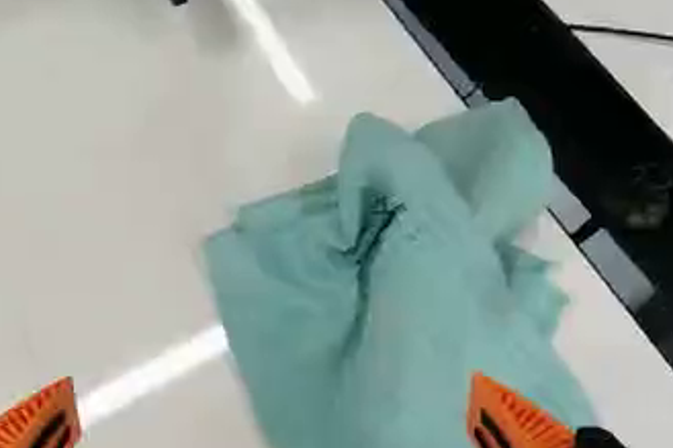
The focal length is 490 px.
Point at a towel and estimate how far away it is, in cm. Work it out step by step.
Position in the image: (379, 283)
Opposite edges: (252, 404), (555, 354)
Apparent span = sqrt((555 - 252)^2 + (404 - 354)^2) = 307 px
Actual span ≈ 15.5 cm
Depth = focal length * actual span / apparent span = 490 * 15.5 / 307 = 24.7 cm
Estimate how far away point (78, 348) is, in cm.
28.3
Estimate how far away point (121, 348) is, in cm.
28.2
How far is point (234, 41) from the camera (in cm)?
33.1
